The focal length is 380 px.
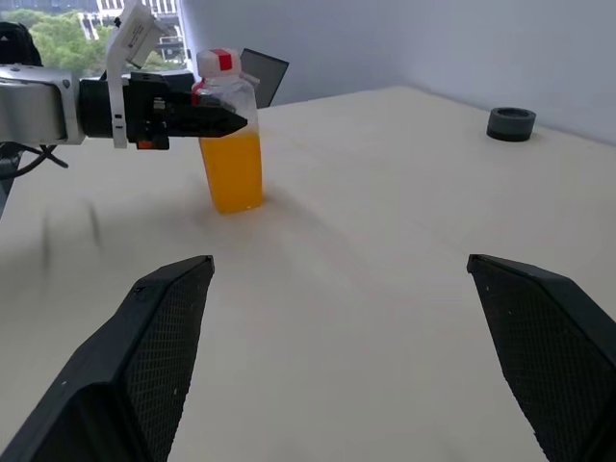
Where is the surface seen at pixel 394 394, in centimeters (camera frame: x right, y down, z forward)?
(5.5, 9.8, 22.4)

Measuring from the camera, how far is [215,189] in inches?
15.58

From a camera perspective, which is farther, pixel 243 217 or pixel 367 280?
pixel 243 217

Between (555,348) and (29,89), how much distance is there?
0.370 metres

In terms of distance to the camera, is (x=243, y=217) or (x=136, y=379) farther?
(x=243, y=217)

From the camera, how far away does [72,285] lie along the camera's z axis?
1.054ft

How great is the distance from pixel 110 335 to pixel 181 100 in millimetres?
318

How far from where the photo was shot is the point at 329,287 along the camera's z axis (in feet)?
1.008

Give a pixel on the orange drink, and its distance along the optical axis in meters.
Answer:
(233,170), 0.390 meters

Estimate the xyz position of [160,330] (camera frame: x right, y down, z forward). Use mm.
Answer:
(-26, 19, 69)

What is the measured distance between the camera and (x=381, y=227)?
38.0 cm

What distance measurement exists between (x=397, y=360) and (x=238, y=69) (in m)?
0.286

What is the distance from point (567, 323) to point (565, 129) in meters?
0.678

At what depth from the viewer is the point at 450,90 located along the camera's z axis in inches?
30.64

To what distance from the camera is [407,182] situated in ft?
1.517

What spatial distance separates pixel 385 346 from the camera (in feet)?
0.834

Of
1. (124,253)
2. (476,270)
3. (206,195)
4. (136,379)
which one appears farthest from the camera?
(206,195)

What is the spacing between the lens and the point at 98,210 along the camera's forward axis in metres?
0.429
